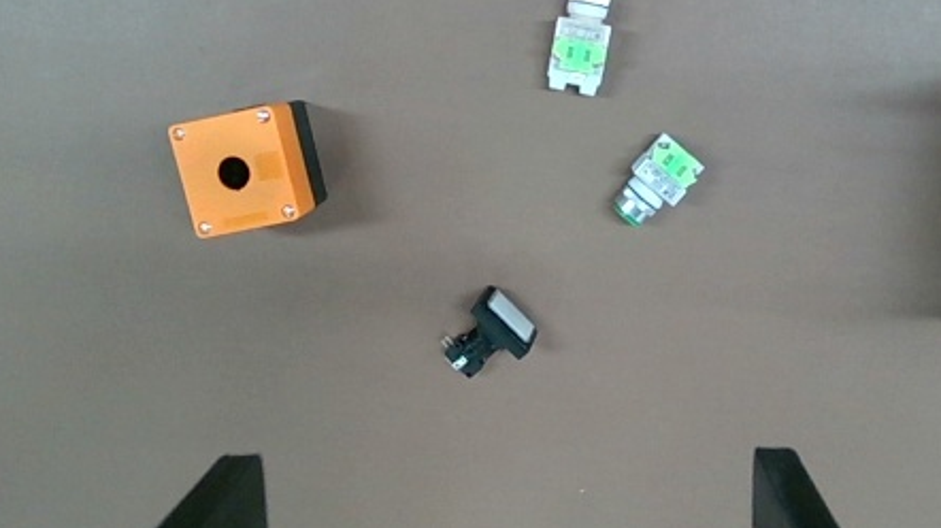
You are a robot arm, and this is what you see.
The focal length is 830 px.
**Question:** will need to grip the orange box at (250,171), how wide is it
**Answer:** ~8.6 centimetres

